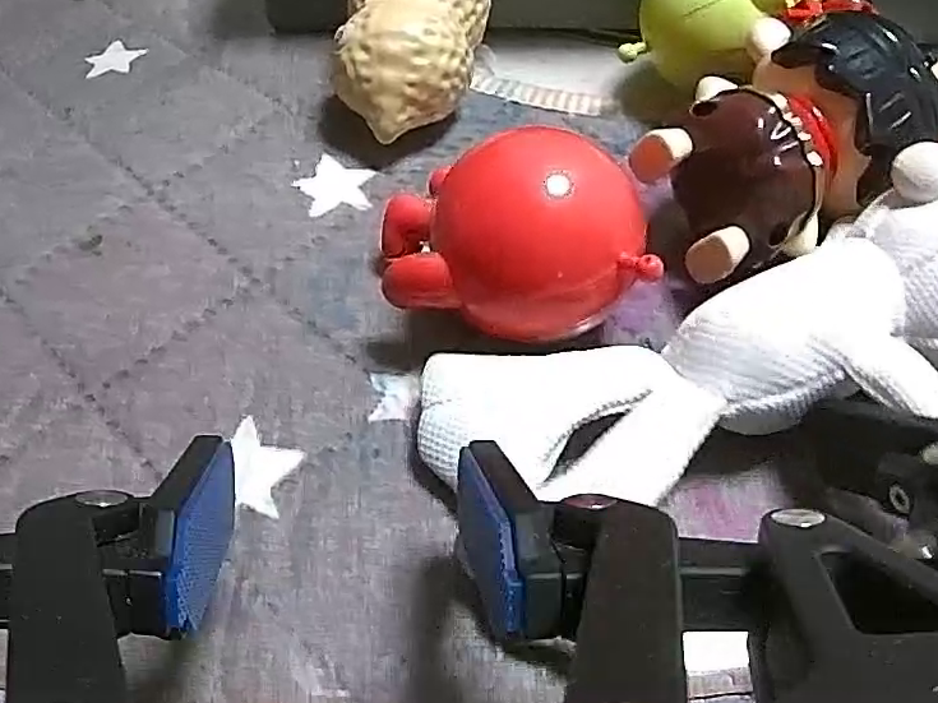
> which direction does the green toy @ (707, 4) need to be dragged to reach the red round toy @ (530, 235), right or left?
Left
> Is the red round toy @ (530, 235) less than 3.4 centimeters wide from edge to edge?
No
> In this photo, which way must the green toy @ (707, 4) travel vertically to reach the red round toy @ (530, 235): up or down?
Down
